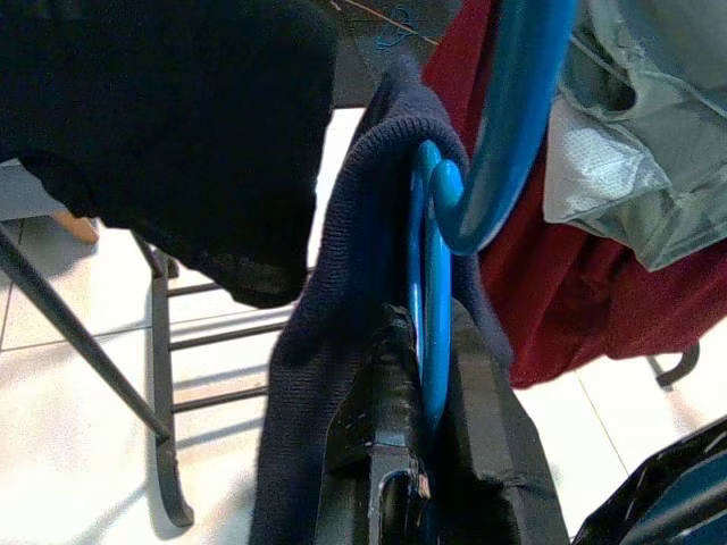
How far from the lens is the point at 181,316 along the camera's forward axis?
33.57 inches

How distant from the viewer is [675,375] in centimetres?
82.8

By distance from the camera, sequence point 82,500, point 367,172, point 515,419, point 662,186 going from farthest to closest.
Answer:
1. point 82,500
2. point 662,186
3. point 367,172
4. point 515,419

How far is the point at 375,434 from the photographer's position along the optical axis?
64mm

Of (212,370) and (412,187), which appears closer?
(412,187)

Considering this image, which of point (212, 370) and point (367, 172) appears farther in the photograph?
point (212, 370)

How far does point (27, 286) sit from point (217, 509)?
0.515 metres

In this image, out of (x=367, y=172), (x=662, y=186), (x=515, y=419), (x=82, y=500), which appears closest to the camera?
(x=515, y=419)

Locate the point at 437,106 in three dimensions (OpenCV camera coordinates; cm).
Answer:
(1.9, -4.2, 11.8)

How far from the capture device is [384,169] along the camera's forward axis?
10.1cm

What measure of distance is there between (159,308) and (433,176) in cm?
85.0

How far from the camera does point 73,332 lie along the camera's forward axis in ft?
1.182

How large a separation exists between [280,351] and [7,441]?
83.6 cm

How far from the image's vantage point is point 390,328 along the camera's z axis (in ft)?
0.272

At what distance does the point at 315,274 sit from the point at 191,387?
751mm

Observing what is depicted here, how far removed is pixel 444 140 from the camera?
0.097m

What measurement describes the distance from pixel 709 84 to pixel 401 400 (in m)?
0.327

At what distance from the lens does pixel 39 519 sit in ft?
2.140

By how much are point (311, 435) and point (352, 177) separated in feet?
0.213

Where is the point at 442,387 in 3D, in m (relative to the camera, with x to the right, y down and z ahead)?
(0.012, 0.018, 0.070)

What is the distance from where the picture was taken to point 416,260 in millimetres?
99

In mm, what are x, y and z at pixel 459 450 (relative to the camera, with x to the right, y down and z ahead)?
(13, 25, 63)

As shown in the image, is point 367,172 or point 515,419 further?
point 367,172
